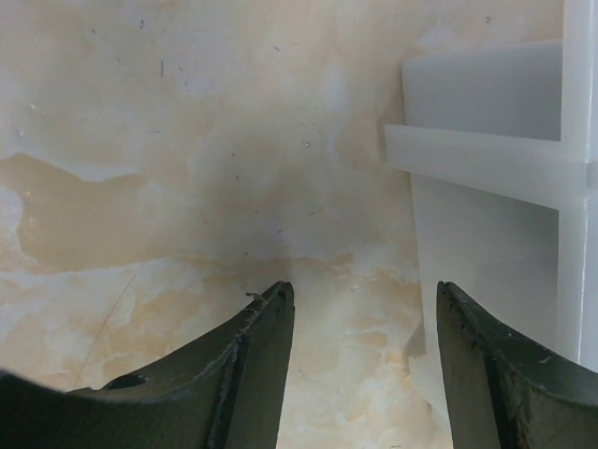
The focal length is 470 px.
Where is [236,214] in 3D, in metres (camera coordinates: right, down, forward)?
(-0.018, -0.003, 0.144)

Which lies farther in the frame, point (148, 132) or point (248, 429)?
point (148, 132)

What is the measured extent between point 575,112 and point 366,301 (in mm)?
103

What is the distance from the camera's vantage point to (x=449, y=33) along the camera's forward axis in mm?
154

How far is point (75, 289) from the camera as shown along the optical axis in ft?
0.44

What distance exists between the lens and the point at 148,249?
0.451 feet

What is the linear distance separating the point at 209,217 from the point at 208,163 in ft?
0.05

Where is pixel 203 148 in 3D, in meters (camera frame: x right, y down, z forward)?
(-0.026, -0.021, 0.136)

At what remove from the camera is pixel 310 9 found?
0.14 meters

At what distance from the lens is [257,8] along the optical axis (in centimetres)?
13.2

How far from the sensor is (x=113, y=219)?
132mm

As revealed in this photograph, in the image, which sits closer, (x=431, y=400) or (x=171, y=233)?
(x=171, y=233)

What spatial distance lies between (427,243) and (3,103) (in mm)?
128

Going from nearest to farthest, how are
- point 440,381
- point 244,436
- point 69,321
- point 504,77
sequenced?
1. point 244,436
2. point 504,77
3. point 69,321
4. point 440,381

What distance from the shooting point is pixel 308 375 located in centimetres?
16.6

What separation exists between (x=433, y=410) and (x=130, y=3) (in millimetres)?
182

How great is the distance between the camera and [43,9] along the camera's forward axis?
4.60 inches

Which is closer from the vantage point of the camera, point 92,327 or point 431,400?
point 92,327

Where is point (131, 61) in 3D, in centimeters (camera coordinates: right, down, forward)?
(-4.2, -4.1, 12.5)

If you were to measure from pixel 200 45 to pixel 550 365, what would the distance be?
0.12m

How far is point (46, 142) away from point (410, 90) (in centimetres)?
10.4

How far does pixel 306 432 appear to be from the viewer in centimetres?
17.2

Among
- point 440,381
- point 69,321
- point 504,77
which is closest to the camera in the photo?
point 504,77
